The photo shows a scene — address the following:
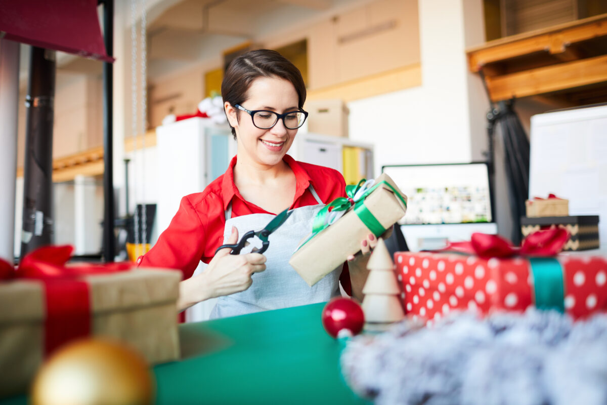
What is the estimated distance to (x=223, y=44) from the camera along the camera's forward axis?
8.02m

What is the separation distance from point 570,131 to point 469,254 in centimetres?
226

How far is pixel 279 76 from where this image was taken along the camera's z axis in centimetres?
121

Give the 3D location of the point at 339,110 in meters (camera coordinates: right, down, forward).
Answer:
(0.24, -0.60, 3.08)

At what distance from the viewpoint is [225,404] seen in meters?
0.43

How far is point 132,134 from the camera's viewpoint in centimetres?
667

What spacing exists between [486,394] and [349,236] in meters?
0.52

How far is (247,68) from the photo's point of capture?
4.01 ft

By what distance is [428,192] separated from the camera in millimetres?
2785

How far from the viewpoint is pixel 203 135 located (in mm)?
2453

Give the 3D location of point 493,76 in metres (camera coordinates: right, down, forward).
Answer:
(1.61, -1.06, 3.96)

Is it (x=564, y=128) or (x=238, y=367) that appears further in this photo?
(x=564, y=128)

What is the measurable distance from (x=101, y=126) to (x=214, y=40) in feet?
8.30

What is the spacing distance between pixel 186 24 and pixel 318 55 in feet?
6.35

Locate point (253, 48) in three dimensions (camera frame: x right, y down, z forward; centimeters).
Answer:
(-78, -240, 730)

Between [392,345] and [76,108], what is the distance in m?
9.32

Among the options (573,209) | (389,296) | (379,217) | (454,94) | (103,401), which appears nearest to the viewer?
(103,401)

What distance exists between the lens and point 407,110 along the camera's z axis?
448cm

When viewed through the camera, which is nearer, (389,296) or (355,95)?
(389,296)

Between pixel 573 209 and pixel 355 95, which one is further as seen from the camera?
pixel 355 95

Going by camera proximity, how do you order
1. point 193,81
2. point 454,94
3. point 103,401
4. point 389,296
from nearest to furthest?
point 103,401 → point 389,296 → point 454,94 → point 193,81

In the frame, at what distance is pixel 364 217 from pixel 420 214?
2061 mm

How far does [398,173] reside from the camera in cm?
282
